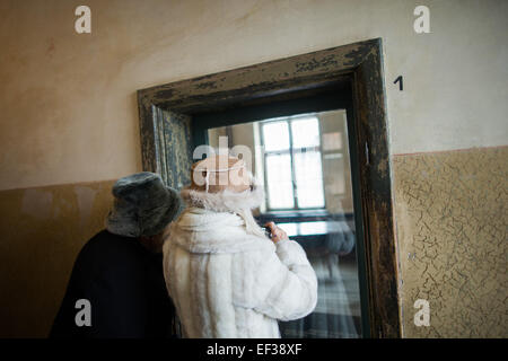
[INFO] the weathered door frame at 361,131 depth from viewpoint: 1.33 m
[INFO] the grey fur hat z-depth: 1.35 m
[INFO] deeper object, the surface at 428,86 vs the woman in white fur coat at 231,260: the surface at 428,86
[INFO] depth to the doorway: 1.70 m
